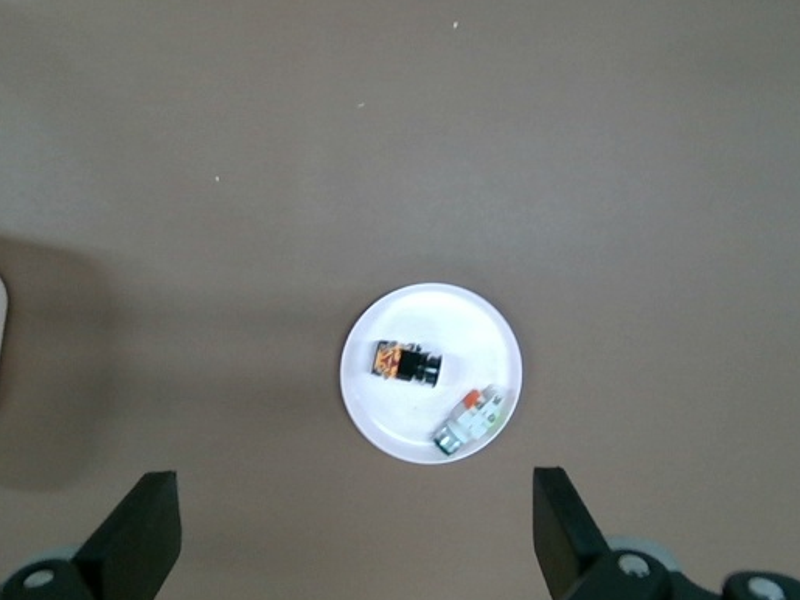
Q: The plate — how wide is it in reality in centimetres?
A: 18.5 centimetres
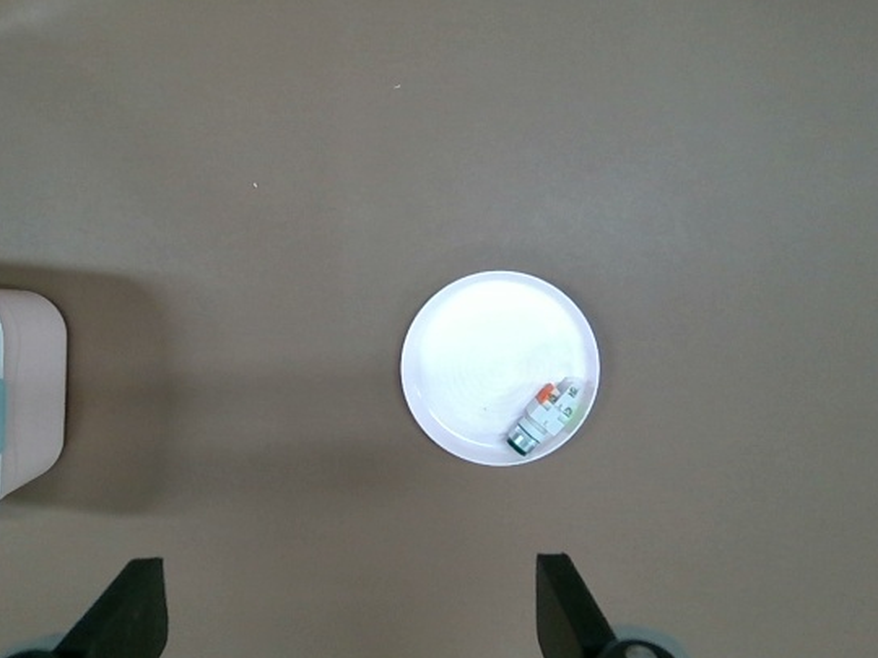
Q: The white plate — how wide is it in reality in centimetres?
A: 18.4 centimetres
